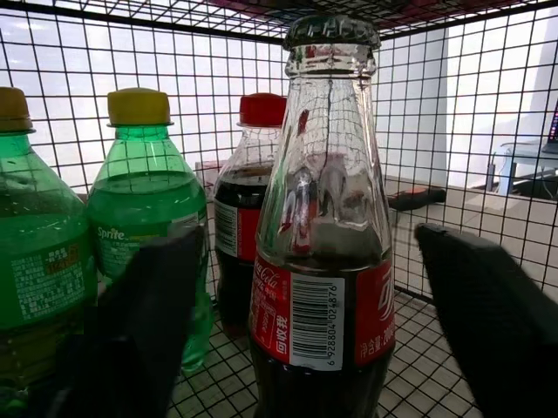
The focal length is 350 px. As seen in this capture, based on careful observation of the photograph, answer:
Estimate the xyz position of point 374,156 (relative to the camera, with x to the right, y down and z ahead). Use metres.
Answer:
(0.032, -0.018, 0.115)

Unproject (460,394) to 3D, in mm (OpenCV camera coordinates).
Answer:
(99, 101, 184)

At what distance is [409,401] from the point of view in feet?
0.593

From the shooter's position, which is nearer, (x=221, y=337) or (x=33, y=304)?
(x=33, y=304)

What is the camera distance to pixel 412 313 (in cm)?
25.8

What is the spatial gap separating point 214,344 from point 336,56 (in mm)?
198

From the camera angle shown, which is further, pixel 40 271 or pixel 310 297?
pixel 40 271

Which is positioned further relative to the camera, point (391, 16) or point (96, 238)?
point (391, 16)

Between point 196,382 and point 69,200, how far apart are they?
0.123 meters

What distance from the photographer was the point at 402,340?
8.98 inches

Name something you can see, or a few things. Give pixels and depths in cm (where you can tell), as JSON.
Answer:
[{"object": "red-capped cola bottle", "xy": [240, 219], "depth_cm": 19.5}, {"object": "bottle stand green soda bottles", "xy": [147, 210], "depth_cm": 16.4}, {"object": "glass bottle", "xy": [321, 261]}]

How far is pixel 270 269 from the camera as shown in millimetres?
112

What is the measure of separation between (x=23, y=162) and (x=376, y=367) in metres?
0.164

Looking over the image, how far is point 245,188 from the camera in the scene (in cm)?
19.3

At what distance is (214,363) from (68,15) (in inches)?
8.80

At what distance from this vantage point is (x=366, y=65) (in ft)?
0.352

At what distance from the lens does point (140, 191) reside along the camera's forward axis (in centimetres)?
16.5

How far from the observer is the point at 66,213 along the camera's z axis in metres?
0.151
